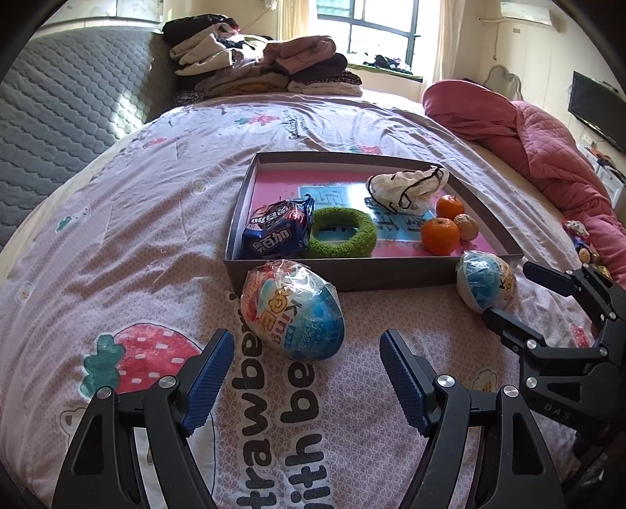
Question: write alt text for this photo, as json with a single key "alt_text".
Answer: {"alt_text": "black gripper arms over a bed with a shallow box of small items and two wrapped egg-shaped objects beside it"}

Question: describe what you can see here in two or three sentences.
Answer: a shallow dark-edged box with a pink inside sits on a bed with a strawberry-patterned cover, holding a few small items like orange fruits, a green ring and a shiny blue packet. two wrapped egg-shaped things lie on the bed just outside it, and black gripper arms reach in from the bottom and right. folded clothes, a window and a pink puffy quilt are in the background.

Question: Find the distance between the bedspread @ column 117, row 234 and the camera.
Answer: 0.216 metres.

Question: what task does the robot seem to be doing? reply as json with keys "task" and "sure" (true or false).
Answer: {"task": "moving small items into or out of a shallow box on a bed", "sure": false}

